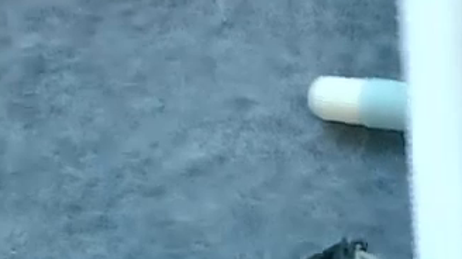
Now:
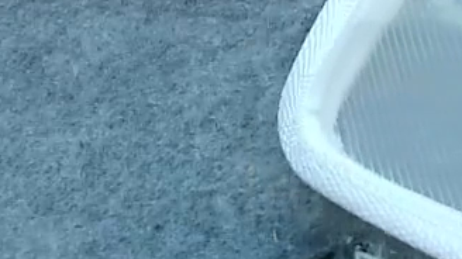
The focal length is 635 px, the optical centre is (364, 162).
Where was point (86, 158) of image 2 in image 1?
out of view
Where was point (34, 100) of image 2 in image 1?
out of view
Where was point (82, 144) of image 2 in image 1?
out of view
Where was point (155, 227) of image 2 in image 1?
out of view
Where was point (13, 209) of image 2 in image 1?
out of view
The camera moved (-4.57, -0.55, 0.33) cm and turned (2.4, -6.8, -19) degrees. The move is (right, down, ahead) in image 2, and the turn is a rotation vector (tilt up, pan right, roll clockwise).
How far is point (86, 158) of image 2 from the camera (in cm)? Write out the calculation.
Match in image 1: out of view, so can't triangulate
Depth: about 20.5 cm
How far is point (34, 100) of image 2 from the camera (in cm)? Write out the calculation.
Match in image 1: out of view, so can't triangulate
Depth: about 22.0 cm
